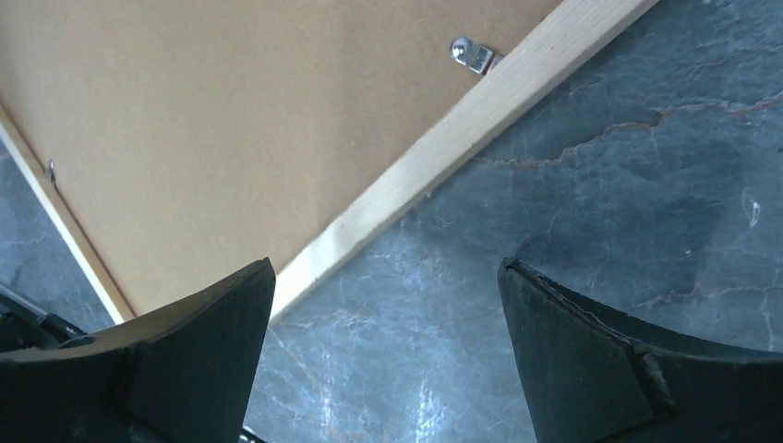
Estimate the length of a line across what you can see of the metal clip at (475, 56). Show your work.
Actual size ≈ 1.8 cm
Endpoints: (452, 44), (494, 67)
Size in pixels = √((494 - 452)² + (67 - 44)²) = 48 px
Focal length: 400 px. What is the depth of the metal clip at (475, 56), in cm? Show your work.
Distance from the camera = focal length × actual size / size in pixels = 400 × 1.8 / 48 = 15.0 cm
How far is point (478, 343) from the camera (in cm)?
17.1
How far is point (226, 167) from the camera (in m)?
0.220
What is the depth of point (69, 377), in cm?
5.5
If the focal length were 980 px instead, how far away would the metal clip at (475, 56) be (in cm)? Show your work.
Distance from the camera = focal length × actual size / size in pixels = 980 × 1.8 / 48 = 36.8 cm
